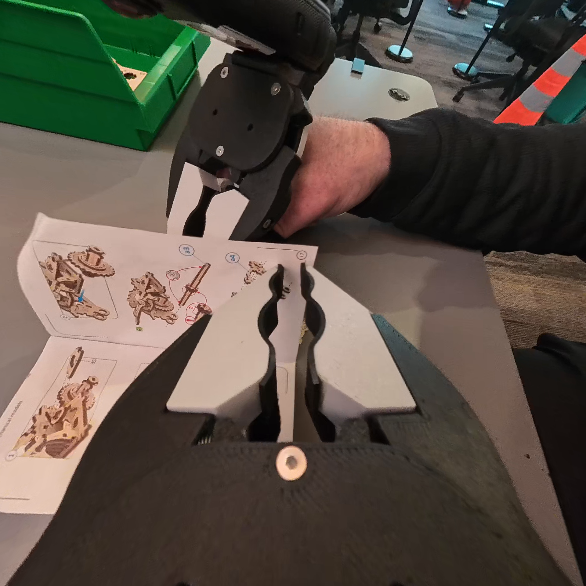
Question: Kindly provide the distance between the surface at 213,5 and the surface at 310,119.
Answer: 5.5 cm

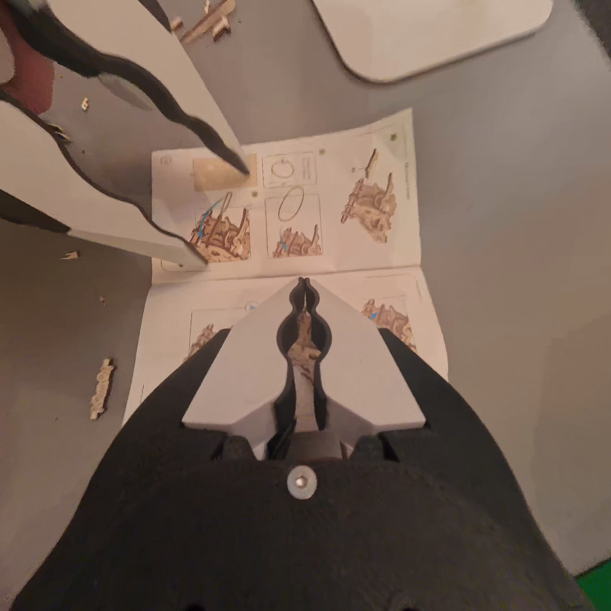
Question: Kindly provide the distance between the surface at 332,83 and the surface at 249,341.
Answer: 19.5 cm

